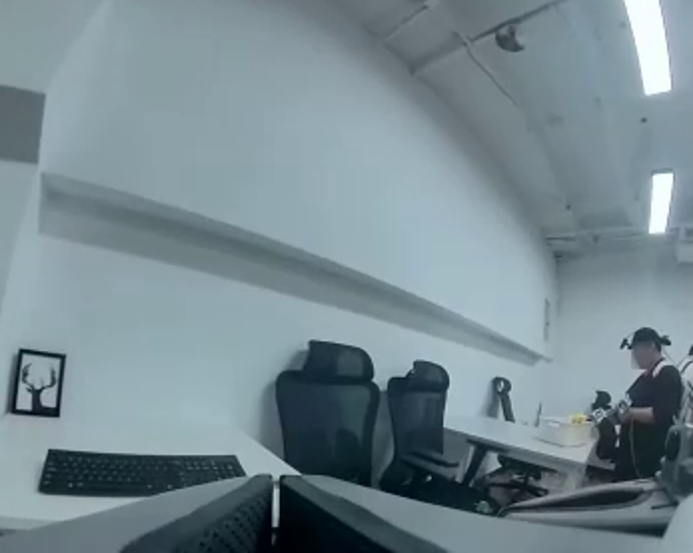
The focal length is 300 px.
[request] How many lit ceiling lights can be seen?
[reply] There are two lit ceiling lights.
[request] How far is the keyboard at [140, 470] from where the picture was taken?
[reply] Seen from the camera, the keyboard at [140, 470] lies at a depth of 43.8 cm.
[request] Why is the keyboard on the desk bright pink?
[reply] It isn't pink; it's black.
[request] camera to pixel [390, 298] distance pls
[reply] From where the picture was taken, pixel [390, 298] is about 177.2 cm away.
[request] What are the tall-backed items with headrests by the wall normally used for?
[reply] They are office chairs, used for sitting on while working at a desk.
[request] the depth at pixel [492, 358]?
[reply] Looking through the camera, pixel [492, 358] is about 281.9 cm away.
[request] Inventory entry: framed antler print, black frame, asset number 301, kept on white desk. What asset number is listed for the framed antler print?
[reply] Asset number 301.
